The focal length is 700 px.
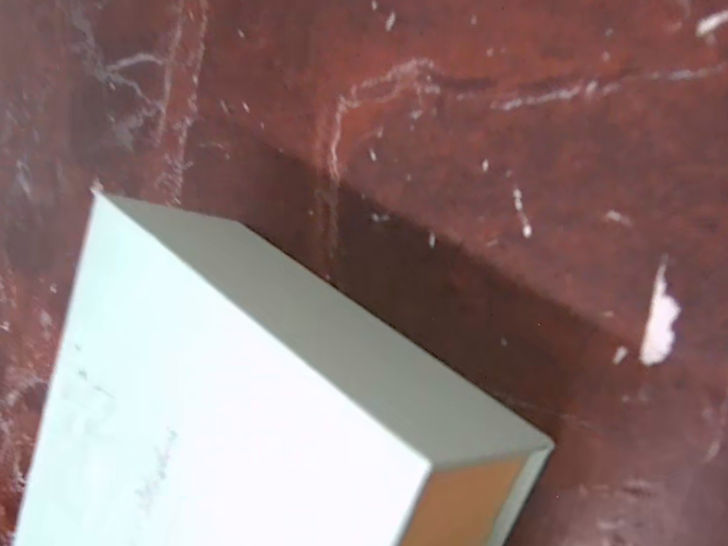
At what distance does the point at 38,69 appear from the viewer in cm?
24.2

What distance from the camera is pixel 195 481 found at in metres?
0.114

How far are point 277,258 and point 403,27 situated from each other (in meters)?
0.049

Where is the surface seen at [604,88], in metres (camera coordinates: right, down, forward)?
(0.037, -0.026, 0.116)

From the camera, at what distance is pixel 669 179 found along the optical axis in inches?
4.22

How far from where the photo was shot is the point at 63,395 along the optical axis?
0.474 feet

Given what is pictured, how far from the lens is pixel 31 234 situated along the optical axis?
239 millimetres

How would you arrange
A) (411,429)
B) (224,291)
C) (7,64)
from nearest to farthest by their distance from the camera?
(411,429) → (224,291) → (7,64)

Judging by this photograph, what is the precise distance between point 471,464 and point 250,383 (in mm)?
36

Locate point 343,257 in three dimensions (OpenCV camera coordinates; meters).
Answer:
(-0.004, -0.002, 0.148)

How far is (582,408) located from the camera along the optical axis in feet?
0.364

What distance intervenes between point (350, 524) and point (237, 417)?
0.088ft

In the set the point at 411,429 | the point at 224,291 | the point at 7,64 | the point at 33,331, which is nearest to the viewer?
the point at 411,429

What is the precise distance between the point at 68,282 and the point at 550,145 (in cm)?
16.0

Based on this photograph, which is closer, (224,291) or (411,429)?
(411,429)

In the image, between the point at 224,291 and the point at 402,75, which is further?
the point at 402,75

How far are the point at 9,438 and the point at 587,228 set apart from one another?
0.214 m

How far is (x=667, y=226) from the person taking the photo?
0.349 ft

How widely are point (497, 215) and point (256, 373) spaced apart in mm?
49

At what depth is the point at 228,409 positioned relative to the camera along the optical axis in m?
0.111

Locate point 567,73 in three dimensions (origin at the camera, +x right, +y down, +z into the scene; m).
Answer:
(0.032, -0.029, 0.120)

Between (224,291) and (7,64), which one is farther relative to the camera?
(7,64)

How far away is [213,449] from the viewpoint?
112 millimetres
